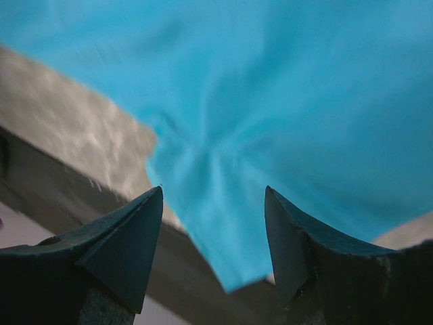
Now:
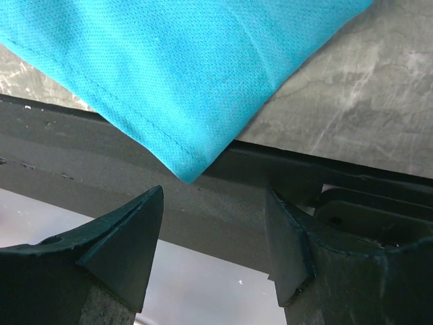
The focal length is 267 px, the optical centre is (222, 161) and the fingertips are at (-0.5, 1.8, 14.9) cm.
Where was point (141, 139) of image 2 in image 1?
[209, 258]
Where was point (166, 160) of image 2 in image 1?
[220, 275]
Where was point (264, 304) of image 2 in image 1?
out of view
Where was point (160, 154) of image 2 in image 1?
[218, 270]
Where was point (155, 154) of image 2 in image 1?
[215, 269]
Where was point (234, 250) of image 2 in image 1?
out of view
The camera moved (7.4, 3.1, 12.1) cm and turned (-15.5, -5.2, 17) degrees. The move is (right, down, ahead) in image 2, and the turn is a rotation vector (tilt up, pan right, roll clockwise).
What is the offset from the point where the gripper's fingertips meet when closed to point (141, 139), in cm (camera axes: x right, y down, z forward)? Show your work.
Same point in image 1: (209, 258)
Lens distortion: small
Corrected for the turn = (209, 258) rotated by (15.5, 5.2, -17) degrees = (250, 179)
Shift in x = 250 - 141 = 109 px
Pixels from centre = 250 - 222 = 28 px
Depth = (focal length * move right - pixels from centre * move ahead) / shift = (267 * 7.4 - 28 * 12.1) / 109 = (1975.8 - 338.8) / 109 = 1637 / 109 = 15.0 cm
Right of the camera = (x - centre x) * depth / focal length = (141 - 222) * 15.0 / 267 = -4.6 cm
Down from the camera = (y - centre y) * depth / focal length = (139 - 161) * 15.0 / 267 = -1.2 cm
Offset = (right, down, depth) - fingertips = (-4.6, -1.2, 15.0) - (-0.5, 1.8, 14.9) = (-4.1, -3.0, 0.1) cm
Is that point where the fingertips would close? no
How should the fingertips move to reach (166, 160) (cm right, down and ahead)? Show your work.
Same point in image 1: (220, 275)
Lens distortion: small
Corrected for the turn = (220, 275) rotated by (15.5, 5.2, -17) degrees = (264, 191)
Shift in x = 264 - 166 = 98 px
Pixels from centre = 264 - 222 = 42 px
Depth = (focal length * move right - pixels from centre * move ahead) / shift = (267 * 7.4 - 42 * 12.1) / 98 = (1975.8 - 508.2) / 98 = 1467.6 / 98 = 15.0 cm
Right of the camera = (x - centre x) * depth / focal length = (166 - 222) * 15.0 / 267 = -3.1 cm
Down from the camera = (y - centre y) * depth / focal length = (160 - 161) * 15.0 / 267 = -0.1 cm
Offset = (right, down, depth) - fingertips = (-3.1, -0.1, 15.0) - (-0.5, 1.8, 14.9) = (-2.6, -1.9, 0.1) cm
Is that point where the fingertips would close? maybe
